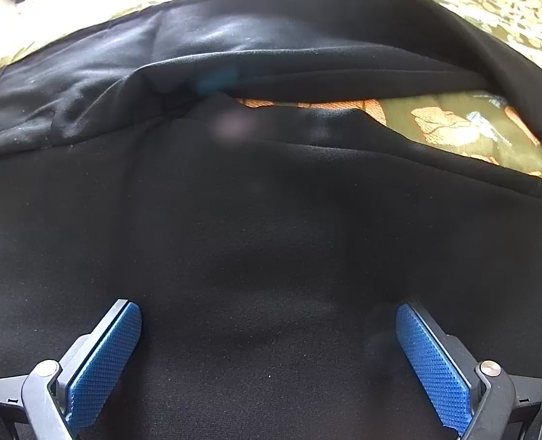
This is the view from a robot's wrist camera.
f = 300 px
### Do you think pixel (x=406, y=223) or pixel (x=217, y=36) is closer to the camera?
pixel (x=406, y=223)

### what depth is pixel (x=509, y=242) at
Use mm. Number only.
102

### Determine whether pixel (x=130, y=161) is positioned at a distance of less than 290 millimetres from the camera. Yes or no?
yes

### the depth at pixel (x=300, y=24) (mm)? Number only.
195

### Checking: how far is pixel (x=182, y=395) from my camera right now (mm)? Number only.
81

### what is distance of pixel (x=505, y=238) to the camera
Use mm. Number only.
104

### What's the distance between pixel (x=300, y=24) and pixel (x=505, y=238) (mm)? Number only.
199

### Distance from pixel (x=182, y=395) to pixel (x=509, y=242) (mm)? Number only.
142

